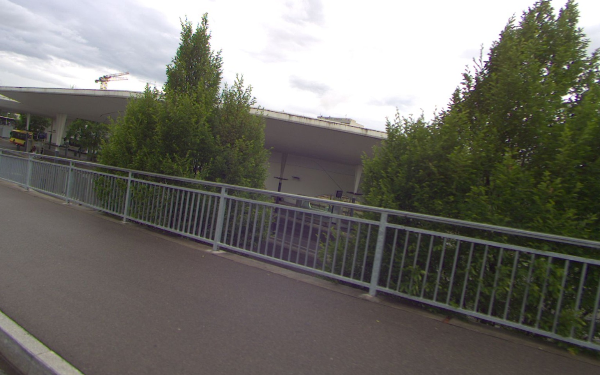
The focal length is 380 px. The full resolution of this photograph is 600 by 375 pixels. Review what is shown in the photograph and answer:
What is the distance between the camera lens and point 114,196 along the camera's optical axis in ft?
24.5

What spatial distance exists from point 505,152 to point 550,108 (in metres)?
0.61

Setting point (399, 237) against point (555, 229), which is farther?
point (399, 237)

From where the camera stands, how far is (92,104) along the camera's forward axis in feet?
68.2

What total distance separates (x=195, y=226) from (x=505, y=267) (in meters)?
4.49

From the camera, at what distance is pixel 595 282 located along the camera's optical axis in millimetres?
3597

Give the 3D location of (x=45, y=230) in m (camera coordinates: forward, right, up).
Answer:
(5.96, -4.07, -0.67)

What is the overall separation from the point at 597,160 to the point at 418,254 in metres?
2.04

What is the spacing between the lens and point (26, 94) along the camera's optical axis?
2425 centimetres

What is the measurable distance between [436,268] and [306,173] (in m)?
50.2

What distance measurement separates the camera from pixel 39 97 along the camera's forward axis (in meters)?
23.6

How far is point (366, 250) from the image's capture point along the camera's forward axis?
17.3 feet

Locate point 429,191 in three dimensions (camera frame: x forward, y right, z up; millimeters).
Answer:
(4445, 1463, -48)

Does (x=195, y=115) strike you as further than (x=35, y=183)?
No

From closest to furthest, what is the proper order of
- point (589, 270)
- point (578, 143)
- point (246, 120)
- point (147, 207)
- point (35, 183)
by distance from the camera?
1. point (589, 270)
2. point (578, 143)
3. point (147, 207)
4. point (246, 120)
5. point (35, 183)

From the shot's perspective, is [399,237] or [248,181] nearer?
[399,237]

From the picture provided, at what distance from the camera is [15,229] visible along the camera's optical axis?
5.83 m

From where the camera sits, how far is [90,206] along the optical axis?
26.0 ft

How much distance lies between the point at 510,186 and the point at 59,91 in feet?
76.5

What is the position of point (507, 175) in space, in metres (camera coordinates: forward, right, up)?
(4.04, 2.12, 0.12)

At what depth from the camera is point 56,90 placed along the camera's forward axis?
20.9 metres

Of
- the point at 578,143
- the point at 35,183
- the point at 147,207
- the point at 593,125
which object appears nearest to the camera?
the point at 578,143

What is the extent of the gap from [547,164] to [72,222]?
7.22 m
